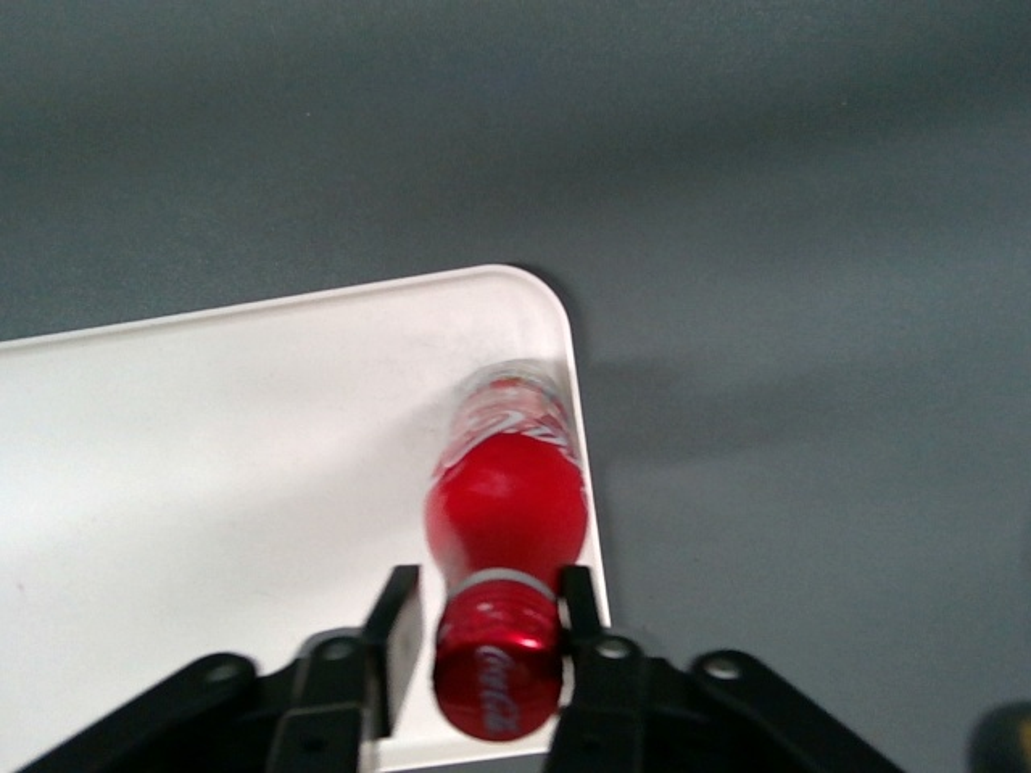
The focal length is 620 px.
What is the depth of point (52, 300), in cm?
28.6
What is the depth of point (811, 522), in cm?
32.1
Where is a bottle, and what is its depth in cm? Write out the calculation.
Position in the image: (506, 506)
Opposite edges: (432, 550), (579, 550)
Span in pixels = 579 − 432 = 147 px
Real span ≈ 4.0 cm
Distance from the camera = focal length × real span / span in pixels = 620 × 4.0 / 147 = 16.9 cm
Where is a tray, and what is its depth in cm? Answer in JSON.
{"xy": [216, 471], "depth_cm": 30.6}
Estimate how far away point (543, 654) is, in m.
0.121
